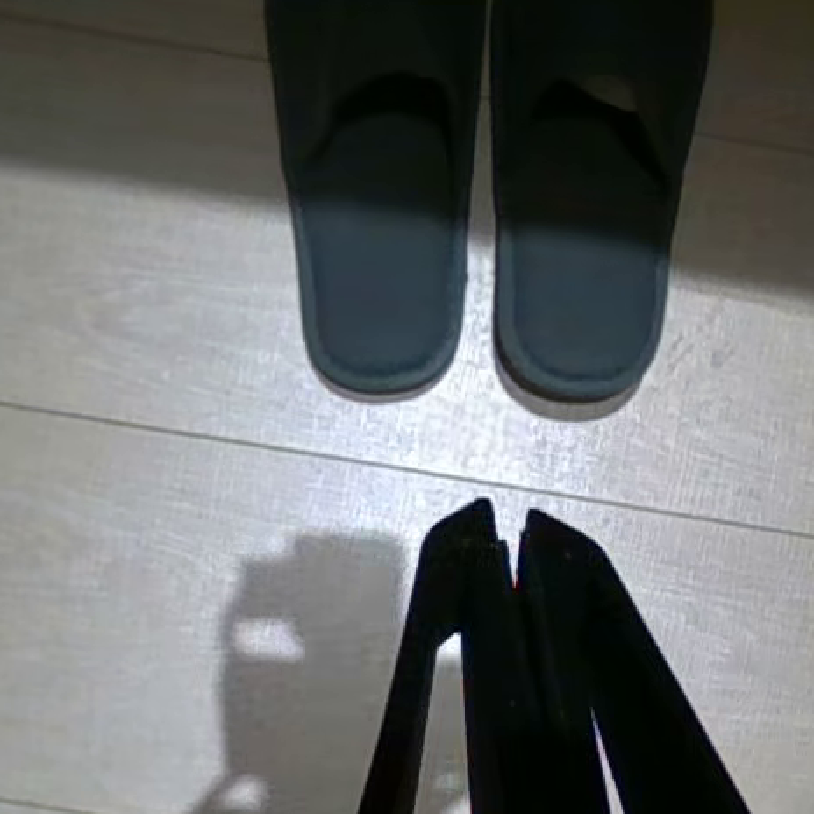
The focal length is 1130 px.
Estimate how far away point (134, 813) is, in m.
0.561
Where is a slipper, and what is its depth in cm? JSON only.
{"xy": [374, 7], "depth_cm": 52.1}
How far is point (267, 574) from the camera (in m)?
0.566
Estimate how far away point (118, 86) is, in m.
0.571
